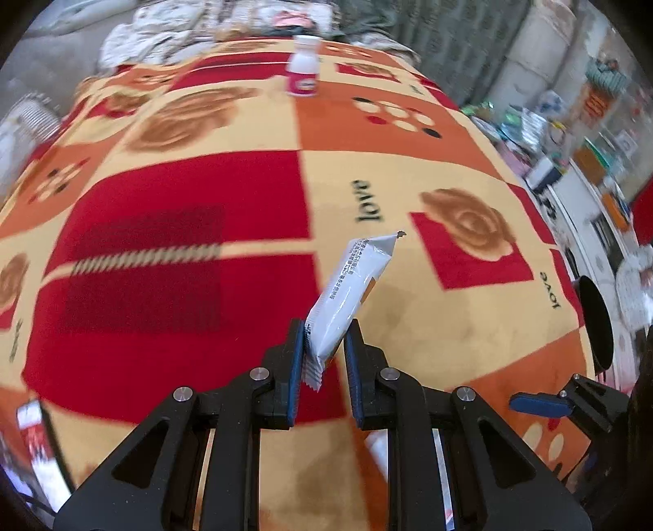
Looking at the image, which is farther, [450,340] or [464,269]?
[464,269]

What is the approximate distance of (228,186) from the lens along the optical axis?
0.710ft

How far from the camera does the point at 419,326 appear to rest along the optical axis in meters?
0.178

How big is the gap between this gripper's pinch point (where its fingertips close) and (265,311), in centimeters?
5.3

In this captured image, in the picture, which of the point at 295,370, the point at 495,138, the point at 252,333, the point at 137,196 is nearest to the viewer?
the point at 295,370

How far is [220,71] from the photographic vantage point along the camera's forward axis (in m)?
0.378

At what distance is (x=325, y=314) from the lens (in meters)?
0.108

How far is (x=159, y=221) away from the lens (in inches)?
7.32

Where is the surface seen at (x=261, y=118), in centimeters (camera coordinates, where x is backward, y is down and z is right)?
(-28.1, -19.4, -8.1)

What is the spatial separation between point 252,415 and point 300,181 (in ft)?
0.699

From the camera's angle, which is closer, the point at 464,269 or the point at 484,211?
the point at 464,269

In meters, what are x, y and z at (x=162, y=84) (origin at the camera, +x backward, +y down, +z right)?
(-0.468, -0.526, -0.464)

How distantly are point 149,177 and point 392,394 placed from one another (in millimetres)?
285

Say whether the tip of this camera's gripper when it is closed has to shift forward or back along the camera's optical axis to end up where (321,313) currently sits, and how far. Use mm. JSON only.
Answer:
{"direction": "back", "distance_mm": 22}

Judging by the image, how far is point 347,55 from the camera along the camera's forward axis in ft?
1.800

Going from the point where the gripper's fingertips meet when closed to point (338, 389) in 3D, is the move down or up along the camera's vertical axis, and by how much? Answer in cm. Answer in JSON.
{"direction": "down", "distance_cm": 4.4}

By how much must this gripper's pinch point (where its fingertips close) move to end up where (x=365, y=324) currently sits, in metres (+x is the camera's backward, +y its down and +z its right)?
(-0.043, 0.005, 0.030)

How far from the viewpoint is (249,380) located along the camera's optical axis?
0.244ft

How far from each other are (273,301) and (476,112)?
226.6 centimetres

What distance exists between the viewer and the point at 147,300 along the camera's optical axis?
0.152 m

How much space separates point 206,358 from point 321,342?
8.8 cm

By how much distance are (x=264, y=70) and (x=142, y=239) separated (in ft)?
1.444

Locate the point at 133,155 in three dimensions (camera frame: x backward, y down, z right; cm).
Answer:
(-22.5, -14.0, -23.8)

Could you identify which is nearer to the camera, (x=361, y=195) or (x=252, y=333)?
(x=252, y=333)

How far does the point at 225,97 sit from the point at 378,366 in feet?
1.354

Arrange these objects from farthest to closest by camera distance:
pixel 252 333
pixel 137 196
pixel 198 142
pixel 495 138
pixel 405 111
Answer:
pixel 495 138 → pixel 405 111 → pixel 198 142 → pixel 137 196 → pixel 252 333

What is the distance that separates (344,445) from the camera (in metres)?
0.129
